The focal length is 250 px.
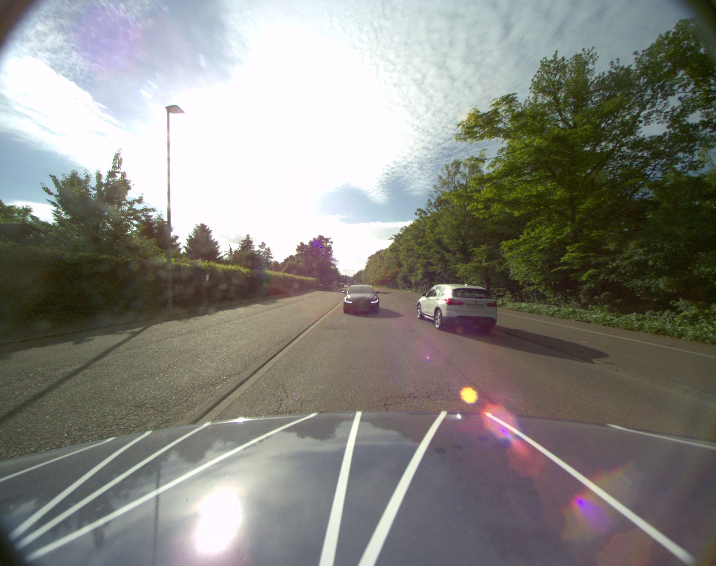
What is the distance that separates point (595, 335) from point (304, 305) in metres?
15.0

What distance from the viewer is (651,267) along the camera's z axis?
8.76 metres

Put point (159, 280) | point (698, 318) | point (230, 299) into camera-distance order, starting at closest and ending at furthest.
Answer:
point (698, 318) → point (159, 280) → point (230, 299)

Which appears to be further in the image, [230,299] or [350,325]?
[230,299]

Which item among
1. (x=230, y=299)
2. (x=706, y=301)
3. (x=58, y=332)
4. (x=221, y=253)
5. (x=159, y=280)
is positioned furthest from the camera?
(x=221, y=253)

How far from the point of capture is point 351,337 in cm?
774

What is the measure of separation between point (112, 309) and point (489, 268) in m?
21.2

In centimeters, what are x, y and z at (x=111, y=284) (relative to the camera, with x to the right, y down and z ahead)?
(-879, -3, 892)

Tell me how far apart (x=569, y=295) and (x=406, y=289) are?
113 feet

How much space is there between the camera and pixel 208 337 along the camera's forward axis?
23.6 feet

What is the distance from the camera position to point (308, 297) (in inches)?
1018

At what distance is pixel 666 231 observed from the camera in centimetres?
848

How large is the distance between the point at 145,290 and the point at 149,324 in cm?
248

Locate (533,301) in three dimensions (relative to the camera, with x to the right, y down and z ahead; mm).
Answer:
(10120, 899, 14646)

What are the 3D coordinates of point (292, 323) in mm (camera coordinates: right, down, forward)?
(-2644, 1496, 9941)

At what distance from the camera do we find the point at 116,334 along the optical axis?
709cm

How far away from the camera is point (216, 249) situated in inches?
1947

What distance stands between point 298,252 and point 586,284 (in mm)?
67223

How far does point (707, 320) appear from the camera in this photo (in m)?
7.56

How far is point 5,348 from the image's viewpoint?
209 inches

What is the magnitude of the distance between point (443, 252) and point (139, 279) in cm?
2571

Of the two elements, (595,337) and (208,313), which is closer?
(595,337)

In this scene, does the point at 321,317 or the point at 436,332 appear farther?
the point at 321,317
